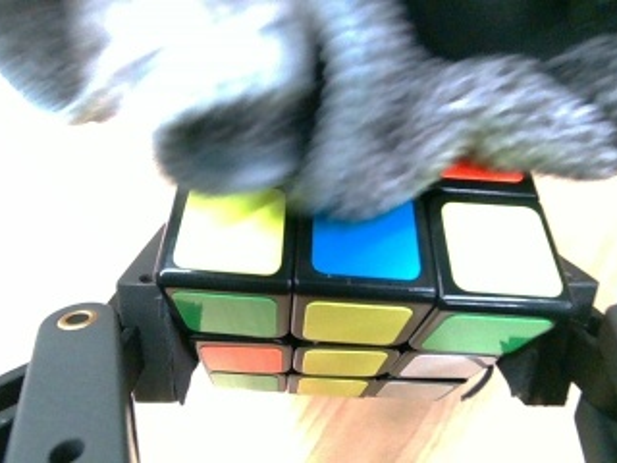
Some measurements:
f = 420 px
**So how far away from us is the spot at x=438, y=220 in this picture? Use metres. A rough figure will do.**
0.07 metres

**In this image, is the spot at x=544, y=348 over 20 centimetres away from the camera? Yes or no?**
No

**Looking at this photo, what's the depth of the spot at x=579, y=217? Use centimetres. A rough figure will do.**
16 centimetres

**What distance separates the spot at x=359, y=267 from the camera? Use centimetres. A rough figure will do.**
7 centimetres

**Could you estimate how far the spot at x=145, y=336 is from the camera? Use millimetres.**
74 millimetres

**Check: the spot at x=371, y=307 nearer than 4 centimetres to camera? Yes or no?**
No

